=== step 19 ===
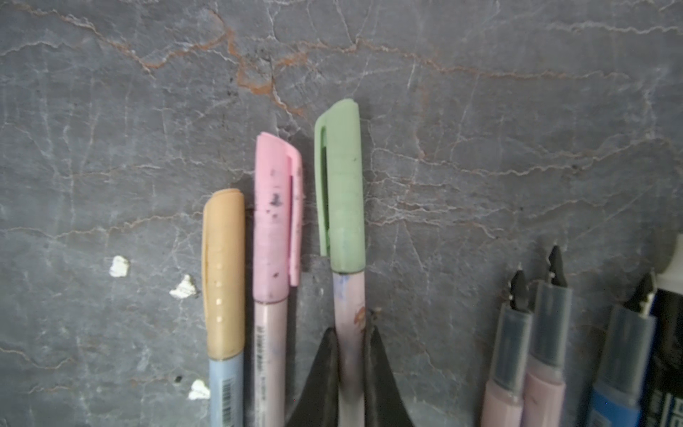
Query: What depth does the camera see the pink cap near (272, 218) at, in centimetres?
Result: 8.6 cm
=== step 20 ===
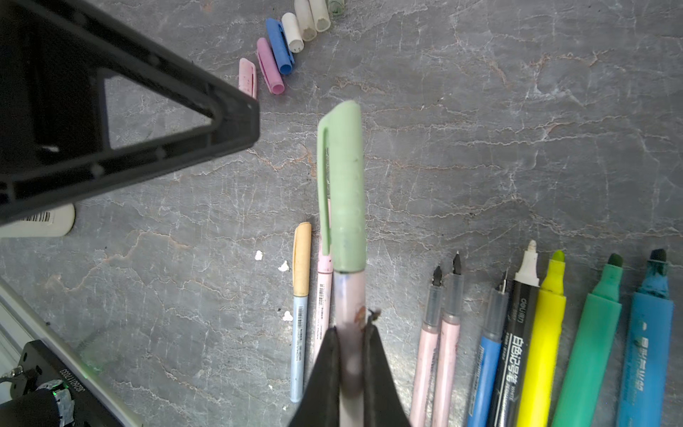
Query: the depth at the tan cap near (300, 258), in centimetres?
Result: 20.5 cm
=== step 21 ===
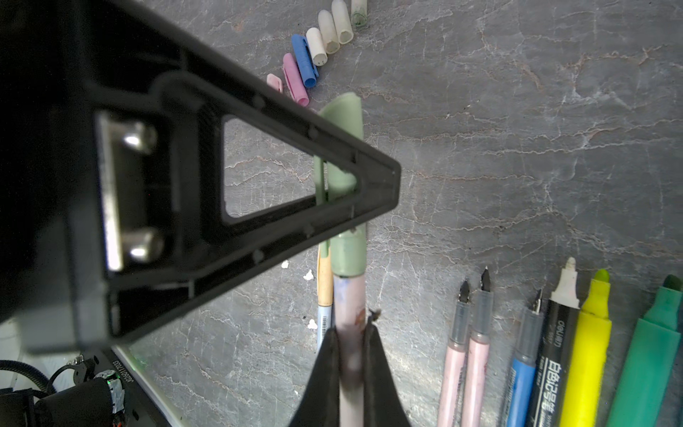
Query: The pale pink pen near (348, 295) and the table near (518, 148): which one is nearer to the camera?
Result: the pale pink pen
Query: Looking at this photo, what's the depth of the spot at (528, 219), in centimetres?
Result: 16.5 cm
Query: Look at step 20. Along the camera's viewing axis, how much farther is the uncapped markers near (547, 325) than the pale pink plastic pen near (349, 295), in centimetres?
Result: 6.3 cm
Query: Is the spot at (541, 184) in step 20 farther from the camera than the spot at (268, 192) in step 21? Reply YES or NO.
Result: NO
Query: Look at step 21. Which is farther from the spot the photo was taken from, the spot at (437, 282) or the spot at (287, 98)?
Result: the spot at (437, 282)
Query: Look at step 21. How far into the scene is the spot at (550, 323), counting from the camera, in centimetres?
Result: 14.5 cm
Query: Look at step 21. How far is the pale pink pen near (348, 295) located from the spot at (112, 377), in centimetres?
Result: 41.4 cm
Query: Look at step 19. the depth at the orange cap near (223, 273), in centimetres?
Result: 8.7 cm
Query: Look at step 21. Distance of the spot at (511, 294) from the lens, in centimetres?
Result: 16.4 cm
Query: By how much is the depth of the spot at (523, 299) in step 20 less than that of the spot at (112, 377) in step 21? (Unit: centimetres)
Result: 15.5 cm
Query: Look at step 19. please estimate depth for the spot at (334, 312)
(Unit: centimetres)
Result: 9.8 cm
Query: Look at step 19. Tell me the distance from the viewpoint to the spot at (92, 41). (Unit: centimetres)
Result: 10.2 cm
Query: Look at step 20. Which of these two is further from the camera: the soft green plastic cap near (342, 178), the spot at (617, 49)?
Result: the spot at (617, 49)
